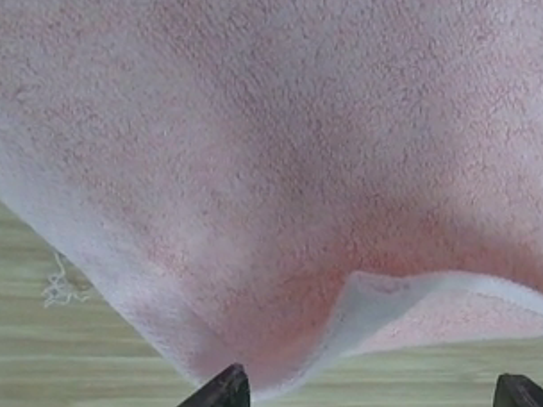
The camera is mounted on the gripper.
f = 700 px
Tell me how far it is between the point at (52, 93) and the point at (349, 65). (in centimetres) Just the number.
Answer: 6.4
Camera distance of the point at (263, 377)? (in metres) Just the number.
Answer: 0.207
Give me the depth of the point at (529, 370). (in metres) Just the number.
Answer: 0.223
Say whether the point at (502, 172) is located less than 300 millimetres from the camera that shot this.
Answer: yes
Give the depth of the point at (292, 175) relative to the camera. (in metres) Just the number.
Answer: 0.178
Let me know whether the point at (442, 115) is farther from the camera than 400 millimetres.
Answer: no
